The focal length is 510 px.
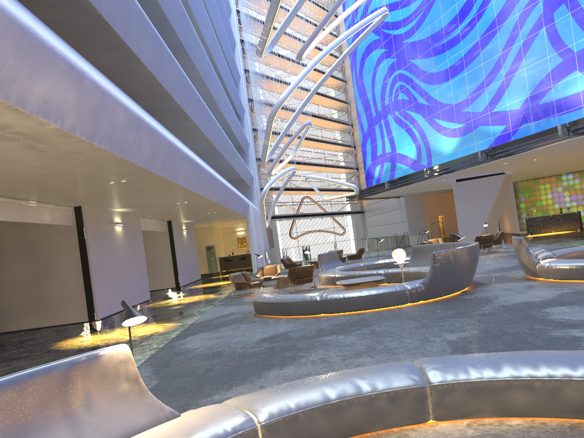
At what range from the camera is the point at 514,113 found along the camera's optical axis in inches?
968

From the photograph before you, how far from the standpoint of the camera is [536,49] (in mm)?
22914

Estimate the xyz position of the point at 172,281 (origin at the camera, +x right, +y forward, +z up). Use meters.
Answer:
(-6.10, 25.71, -3.18)

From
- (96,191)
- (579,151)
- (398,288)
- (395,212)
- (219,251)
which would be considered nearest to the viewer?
(398,288)

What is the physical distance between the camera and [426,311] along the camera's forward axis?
29.7 feet

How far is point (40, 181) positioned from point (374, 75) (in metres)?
31.1

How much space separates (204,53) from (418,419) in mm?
18471

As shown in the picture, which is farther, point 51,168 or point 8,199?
point 8,199

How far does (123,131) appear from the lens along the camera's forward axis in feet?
28.9

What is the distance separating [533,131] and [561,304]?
17764mm

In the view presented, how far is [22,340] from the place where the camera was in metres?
12.7

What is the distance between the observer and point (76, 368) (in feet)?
11.0

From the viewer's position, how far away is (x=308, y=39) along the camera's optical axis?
68.3 feet

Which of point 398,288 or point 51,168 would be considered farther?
point 398,288

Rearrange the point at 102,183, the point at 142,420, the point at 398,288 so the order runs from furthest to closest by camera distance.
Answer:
the point at 102,183 > the point at 398,288 > the point at 142,420

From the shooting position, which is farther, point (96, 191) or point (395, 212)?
point (395, 212)

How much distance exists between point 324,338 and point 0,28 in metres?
5.76

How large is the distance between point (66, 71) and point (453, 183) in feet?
96.7

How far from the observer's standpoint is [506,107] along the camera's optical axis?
25092mm

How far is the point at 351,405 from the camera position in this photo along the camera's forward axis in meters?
3.76

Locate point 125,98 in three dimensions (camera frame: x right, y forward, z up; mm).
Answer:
(-3012, 9242, 2178)

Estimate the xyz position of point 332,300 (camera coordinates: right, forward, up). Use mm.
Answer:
(806, 9934, -1601)

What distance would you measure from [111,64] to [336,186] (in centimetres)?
4291
